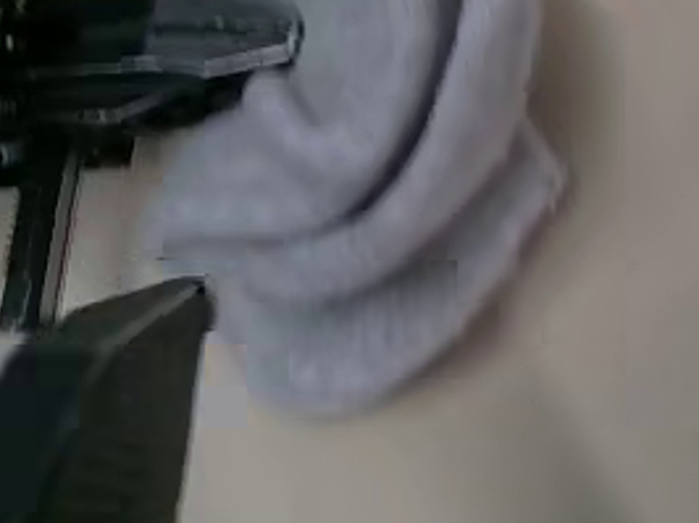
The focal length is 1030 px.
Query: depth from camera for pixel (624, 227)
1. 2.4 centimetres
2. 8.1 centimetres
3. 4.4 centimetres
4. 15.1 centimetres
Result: 4.
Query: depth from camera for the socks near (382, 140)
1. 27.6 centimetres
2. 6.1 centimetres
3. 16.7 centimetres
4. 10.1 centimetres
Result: 3.
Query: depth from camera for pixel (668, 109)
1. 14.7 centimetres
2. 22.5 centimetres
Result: 1.
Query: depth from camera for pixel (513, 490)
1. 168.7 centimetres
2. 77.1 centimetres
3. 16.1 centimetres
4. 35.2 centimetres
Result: 3.
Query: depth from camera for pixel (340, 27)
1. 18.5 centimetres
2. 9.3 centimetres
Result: 1.
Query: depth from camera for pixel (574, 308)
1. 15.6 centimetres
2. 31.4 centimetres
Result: 1.
